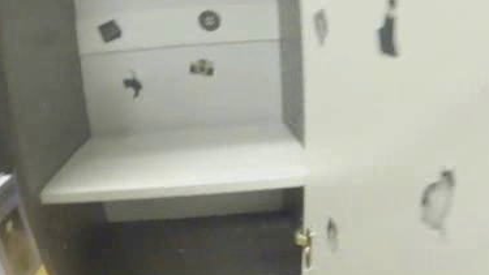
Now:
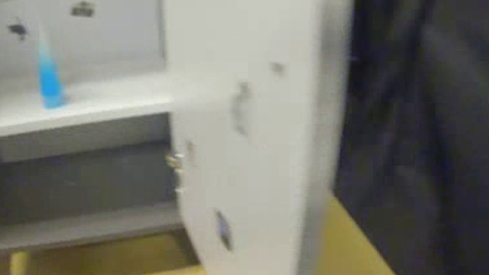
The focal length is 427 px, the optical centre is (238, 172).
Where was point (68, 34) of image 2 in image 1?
[186, 93]
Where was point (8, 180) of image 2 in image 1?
[112, 242]
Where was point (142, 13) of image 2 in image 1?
[266, 74]
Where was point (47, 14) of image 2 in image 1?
[164, 70]
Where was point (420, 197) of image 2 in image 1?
out of view
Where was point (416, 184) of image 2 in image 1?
out of view
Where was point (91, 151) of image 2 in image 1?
[204, 216]
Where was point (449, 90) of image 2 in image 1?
out of view
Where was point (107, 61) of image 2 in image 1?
[228, 123]
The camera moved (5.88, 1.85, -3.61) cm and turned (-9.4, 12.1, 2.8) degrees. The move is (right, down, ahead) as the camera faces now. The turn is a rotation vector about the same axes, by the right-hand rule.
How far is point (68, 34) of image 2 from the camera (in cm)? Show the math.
In image 1: (186, 93)
Lens distortion: too large to triangulate
Depth by eye: about 67.3 cm
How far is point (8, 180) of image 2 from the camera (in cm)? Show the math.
In image 1: (112, 242)
Lens distortion: too large to triangulate
Depth by eye: about 70.6 cm
